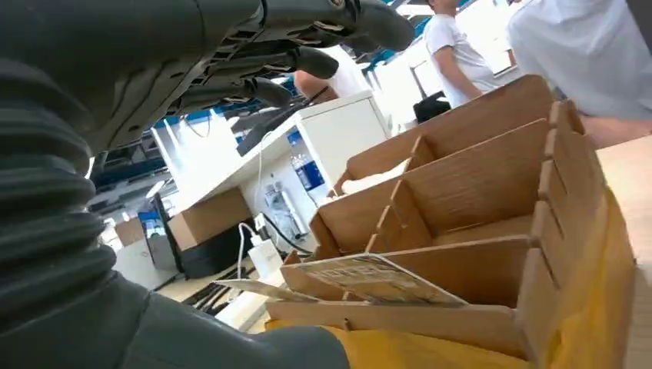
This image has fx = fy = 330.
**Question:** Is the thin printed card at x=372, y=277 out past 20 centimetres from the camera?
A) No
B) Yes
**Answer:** A)

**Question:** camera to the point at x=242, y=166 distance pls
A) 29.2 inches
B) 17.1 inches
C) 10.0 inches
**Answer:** A)

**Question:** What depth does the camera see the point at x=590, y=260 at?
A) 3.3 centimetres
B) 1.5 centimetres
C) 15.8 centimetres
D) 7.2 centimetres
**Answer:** C)

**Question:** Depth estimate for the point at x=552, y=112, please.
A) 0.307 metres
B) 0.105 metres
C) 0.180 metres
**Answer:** C)

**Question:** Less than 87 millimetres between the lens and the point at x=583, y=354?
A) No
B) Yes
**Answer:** A)

